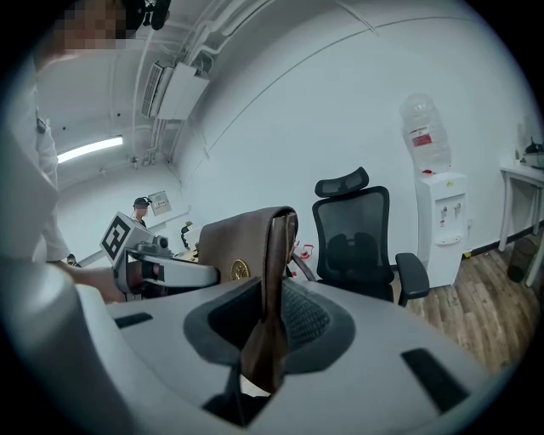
### does point (210, 202) exceed 50 in in distance from the camera
A) Yes
B) No
A) Yes

### camera to the bag at (242, 242) distance pls
A) 5.1 in
B) 10.1 in
A) 5.1 in

### So how far away from us is point (216, 211) in this picture?
A) 88.3 in
B) 60.9 in
A) 88.3 in

### distance from camera to point (228, 290)?
A) 3.2 in
B) 6.1 in
A) 3.2 in

### Estimate the real-world distance between the bag at (242, 242) and point (342, 207).
A) 16.9 in
B) 33.6 in
C) 66.8 in
D) 132.8 in
B) 33.6 in

### Find the depth of point (371, 172).
A) 32.2 in
B) 63.6 in
A) 32.2 in

